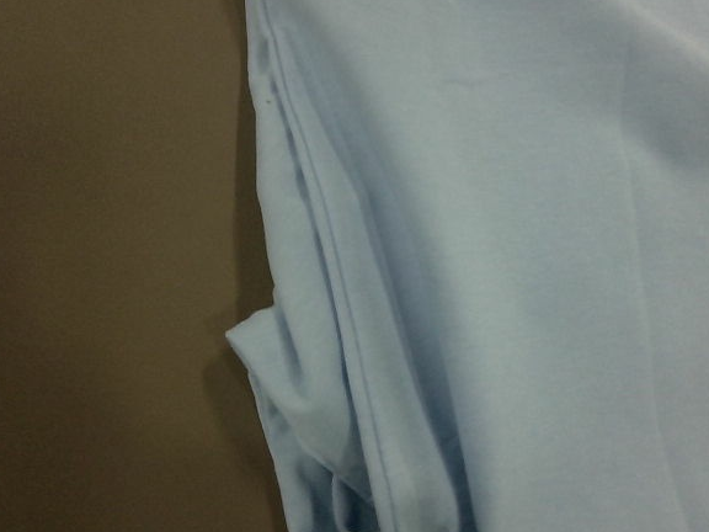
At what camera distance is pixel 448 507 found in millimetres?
160

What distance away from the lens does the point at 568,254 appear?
0.193 m

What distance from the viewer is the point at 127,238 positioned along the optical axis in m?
0.179

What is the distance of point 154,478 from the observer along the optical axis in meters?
0.163

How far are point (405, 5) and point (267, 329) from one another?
4.93 inches

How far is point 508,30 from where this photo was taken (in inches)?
8.41

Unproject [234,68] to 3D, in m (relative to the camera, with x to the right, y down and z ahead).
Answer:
(-0.042, -0.069, 0.198)

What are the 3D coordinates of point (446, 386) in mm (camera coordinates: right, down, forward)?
(27, 35, 169)

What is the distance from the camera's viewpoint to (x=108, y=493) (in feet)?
0.527

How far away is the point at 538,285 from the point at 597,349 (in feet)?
0.090

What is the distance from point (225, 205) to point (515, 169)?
0.099m

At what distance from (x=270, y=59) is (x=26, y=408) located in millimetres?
132

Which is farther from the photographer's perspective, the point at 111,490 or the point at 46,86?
the point at 46,86

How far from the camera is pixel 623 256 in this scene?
197 millimetres

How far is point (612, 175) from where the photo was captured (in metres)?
0.204

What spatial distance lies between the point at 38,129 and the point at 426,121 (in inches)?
4.98

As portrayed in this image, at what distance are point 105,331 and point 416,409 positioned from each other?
9.6 cm

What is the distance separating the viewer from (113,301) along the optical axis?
174 mm

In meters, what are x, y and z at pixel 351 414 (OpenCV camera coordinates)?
(-0.001, 0.042, 0.164)

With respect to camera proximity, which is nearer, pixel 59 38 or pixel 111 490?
pixel 111 490
